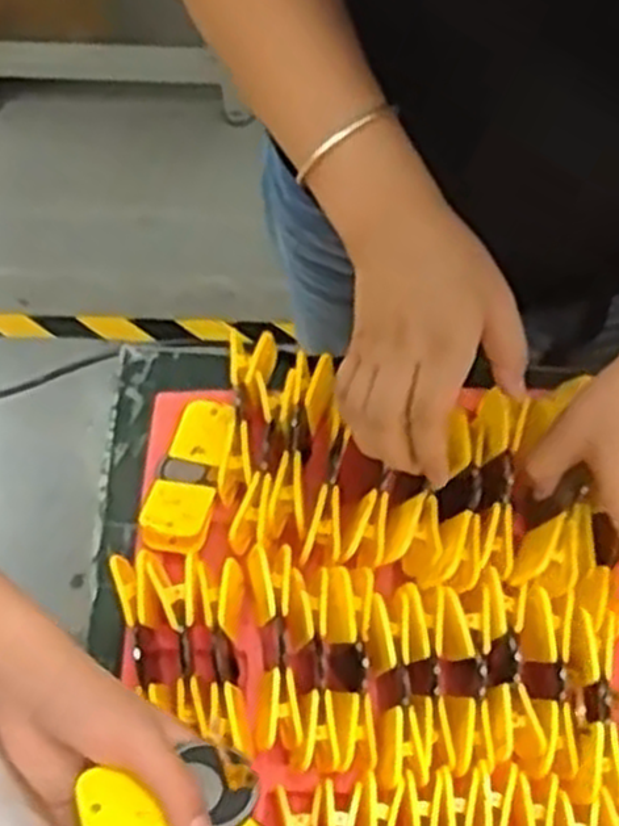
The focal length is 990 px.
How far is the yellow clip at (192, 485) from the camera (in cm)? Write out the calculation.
Endpoints: (211, 397), (163, 551)
Actual size ≈ 9.9 cm
Apparent size = √((211 − 163)² + (551 − 397)²) = 161 px
Depth = focal length × actual size ÷ apparent size = 990 × 9.9 ÷ 161 = 60.9 cm
